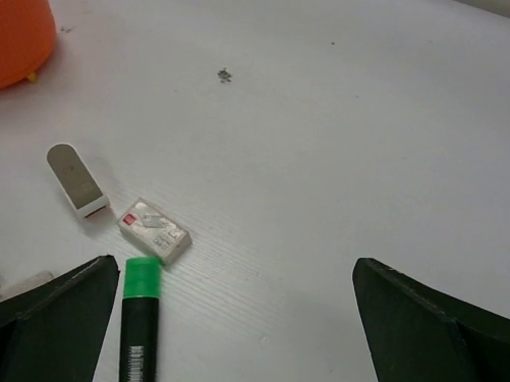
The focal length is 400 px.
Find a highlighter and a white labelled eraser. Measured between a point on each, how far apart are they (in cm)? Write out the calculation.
Highlighter: at (139, 306), depth ≈ 29.1 cm
White labelled eraser: at (149, 229), depth ≈ 32.0 cm
Offset across the image ≈ 5.4 cm
Depth offset = 32.0 - 29.1 = 2.9 cm
Straight-line distance = sqrt(offset across the image^2 + depth offset^2) = sqrt(5.4^2 + 2.9^2) = 6.1 cm
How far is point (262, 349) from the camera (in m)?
0.291
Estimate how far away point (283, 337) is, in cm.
29.6
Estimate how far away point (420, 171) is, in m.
0.367
